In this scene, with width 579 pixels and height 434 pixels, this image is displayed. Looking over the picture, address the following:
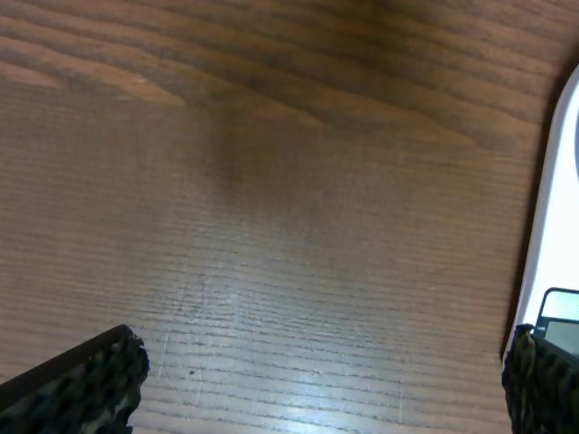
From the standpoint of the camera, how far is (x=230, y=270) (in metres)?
0.216

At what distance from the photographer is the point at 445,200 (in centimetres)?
21.4

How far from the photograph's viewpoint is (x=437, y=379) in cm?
22.1

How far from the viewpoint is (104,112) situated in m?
0.211

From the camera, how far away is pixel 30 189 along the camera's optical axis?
0.701 feet

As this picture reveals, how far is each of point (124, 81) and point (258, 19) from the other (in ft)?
0.250

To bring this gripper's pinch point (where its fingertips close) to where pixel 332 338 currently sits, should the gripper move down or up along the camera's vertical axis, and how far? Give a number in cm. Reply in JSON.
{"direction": "down", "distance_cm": 3.4}

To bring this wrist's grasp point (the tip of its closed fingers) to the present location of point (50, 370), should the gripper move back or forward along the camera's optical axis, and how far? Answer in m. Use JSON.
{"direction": "back", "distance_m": 0.020}

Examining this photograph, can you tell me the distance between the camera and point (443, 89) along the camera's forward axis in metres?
0.210

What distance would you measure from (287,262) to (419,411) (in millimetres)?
118

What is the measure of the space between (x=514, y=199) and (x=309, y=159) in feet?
0.396

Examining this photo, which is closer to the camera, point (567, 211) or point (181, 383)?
point (567, 211)

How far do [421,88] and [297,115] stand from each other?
0.070m

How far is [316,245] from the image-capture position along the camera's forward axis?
21.6 cm

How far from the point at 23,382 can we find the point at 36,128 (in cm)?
17.9

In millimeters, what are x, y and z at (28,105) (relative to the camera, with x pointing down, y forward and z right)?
(-56, 211, -131)

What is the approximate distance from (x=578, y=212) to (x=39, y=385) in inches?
9.09

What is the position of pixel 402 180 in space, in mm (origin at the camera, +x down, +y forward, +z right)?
(-20, 213, 63)

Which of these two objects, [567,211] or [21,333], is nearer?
[567,211]

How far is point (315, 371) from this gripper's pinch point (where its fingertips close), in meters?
0.137

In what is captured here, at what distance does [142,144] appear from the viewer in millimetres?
212

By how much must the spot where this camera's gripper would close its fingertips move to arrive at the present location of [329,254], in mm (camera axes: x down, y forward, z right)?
(-13, 121, 14)

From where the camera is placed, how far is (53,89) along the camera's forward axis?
0.690 ft

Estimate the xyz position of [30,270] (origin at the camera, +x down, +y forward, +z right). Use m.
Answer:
(0.028, 0.216, -0.133)
